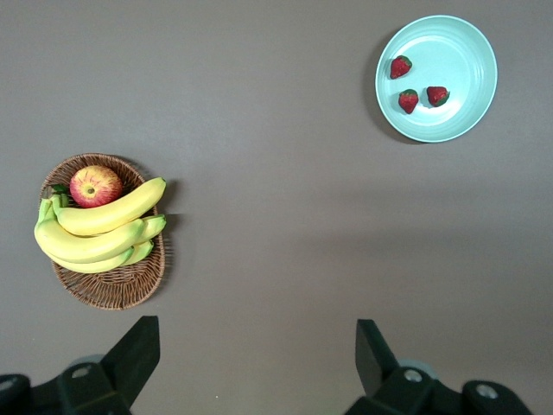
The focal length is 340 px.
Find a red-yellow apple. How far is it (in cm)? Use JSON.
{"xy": [95, 186], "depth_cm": 52.5}
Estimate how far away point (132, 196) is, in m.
0.526
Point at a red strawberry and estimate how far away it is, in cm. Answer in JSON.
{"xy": [402, 65], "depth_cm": 53.1}
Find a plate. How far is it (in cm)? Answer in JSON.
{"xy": [450, 54], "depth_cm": 55.5}
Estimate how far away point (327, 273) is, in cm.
61.7
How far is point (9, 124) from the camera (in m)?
0.577
